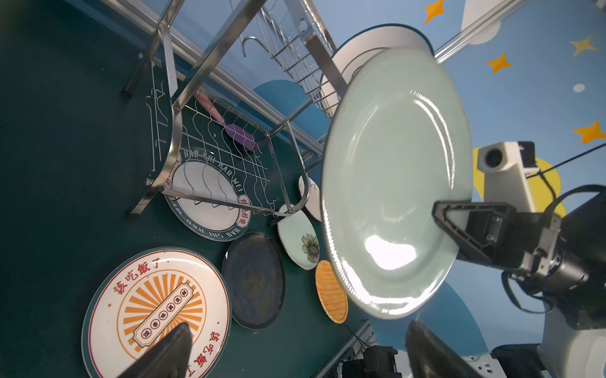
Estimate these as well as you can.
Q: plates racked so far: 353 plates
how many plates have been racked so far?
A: 353 plates have been racked so far.
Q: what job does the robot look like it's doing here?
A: handling dishes at a rack
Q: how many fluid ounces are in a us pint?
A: there are 16 us fluid ounces in a us pint.
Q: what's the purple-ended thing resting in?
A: the metal wire rack
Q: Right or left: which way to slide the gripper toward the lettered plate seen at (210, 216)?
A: left
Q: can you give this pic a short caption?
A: a robot gripper holds up a pale plate beside a metal dish rack on a dark table.
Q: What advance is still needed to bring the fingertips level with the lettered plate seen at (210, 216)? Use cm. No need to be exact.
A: 31
